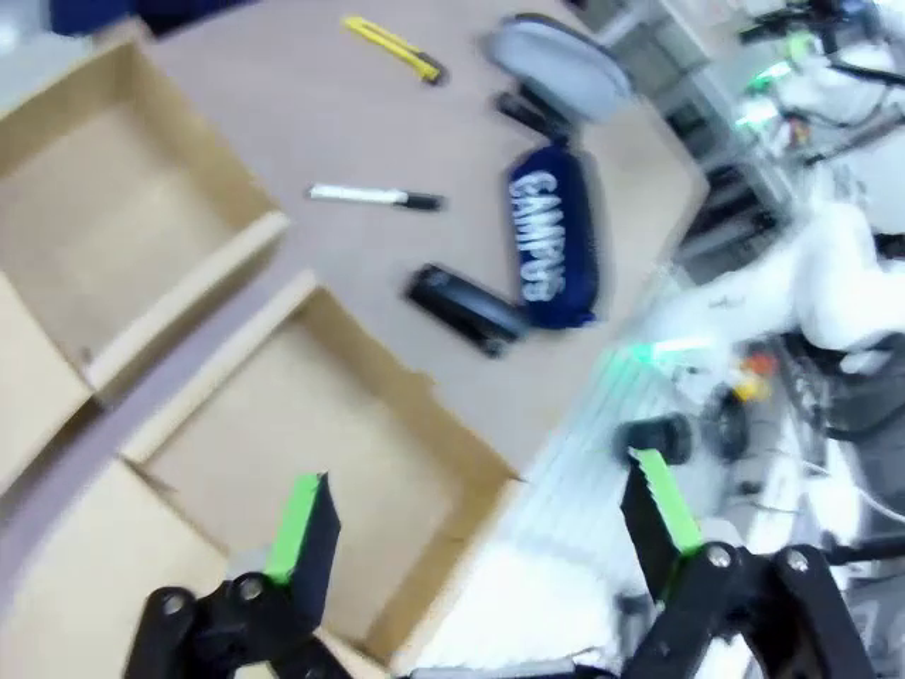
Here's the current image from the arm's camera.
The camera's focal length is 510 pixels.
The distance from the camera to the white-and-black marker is fifty centimetres.
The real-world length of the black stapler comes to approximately eleven centimetres.
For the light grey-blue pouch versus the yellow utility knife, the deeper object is the light grey-blue pouch.
